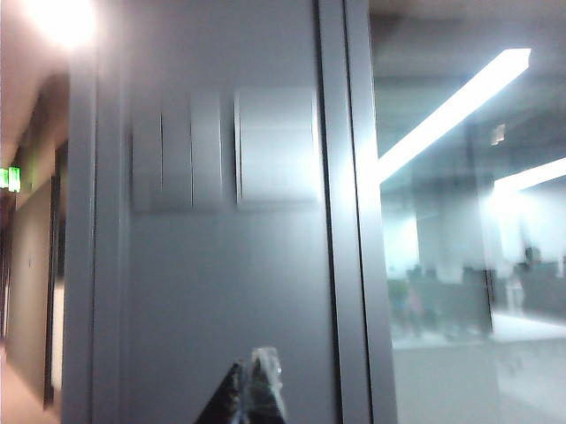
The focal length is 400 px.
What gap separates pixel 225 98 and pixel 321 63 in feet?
0.406

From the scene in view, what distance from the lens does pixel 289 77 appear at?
0.479 meters

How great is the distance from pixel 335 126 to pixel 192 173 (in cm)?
17.3

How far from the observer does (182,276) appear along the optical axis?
0.428m

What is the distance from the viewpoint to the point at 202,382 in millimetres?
402

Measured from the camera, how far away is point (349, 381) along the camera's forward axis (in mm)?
420

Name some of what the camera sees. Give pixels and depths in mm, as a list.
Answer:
- wide plate [275,146]: 466 mm
- grey wall [222,291]: 428 mm

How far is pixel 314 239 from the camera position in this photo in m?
0.456

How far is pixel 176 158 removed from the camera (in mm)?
450

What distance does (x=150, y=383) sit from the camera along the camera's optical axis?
1.304 ft

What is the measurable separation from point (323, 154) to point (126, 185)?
0.224 meters

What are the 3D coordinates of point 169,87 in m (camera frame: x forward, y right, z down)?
(0.465, -0.137, -0.143)

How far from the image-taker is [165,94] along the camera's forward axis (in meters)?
0.462

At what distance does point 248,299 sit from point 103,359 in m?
0.152

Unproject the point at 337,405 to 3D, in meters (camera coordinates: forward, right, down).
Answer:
(0.415, 0.051, 0.200)
